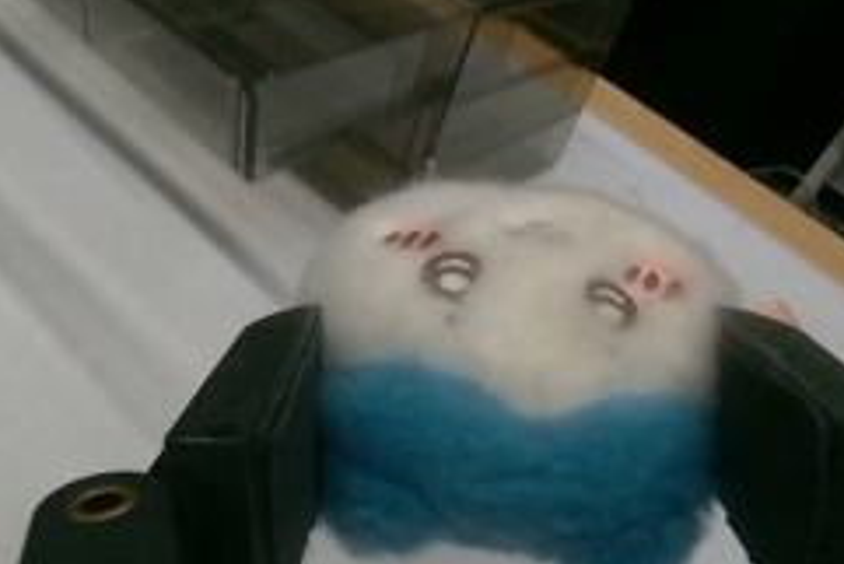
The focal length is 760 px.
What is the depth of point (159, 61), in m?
0.217
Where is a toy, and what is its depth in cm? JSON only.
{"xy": [516, 383], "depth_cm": 8.1}
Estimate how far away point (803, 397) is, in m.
0.076
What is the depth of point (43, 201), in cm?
27.9
